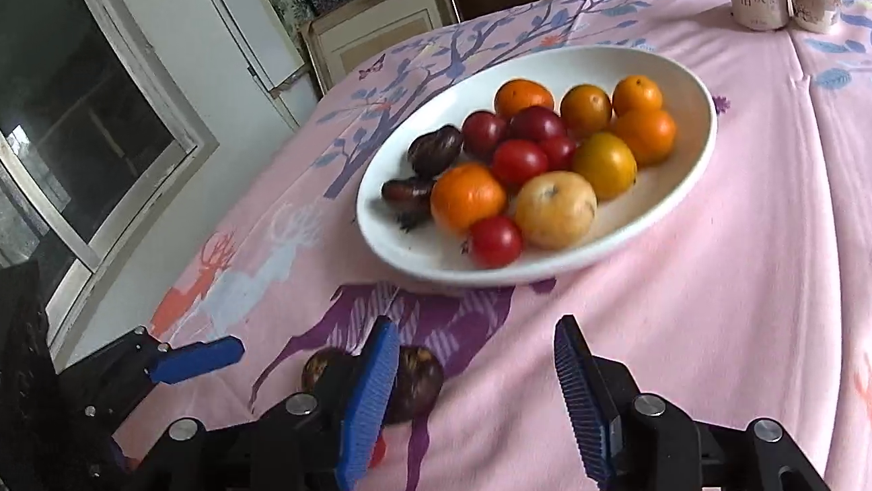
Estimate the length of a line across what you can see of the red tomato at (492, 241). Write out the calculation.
True span ≈ 2.9 cm
Edge pixels: (469, 241), (522, 241)
Apparent span = 522 - 469 = 53 px
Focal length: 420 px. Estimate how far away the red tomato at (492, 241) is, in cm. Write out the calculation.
Depth = focal length * true span / apparent span = 420 * 2.9 / 53 = 23.0 cm
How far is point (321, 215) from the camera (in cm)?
38.6
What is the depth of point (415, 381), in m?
0.191
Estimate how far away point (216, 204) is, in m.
1.200
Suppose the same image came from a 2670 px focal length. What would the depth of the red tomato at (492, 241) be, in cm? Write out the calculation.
Depth = focal length * true span / apparent span = 2670 * 2.9 / 53 = 146.1 cm
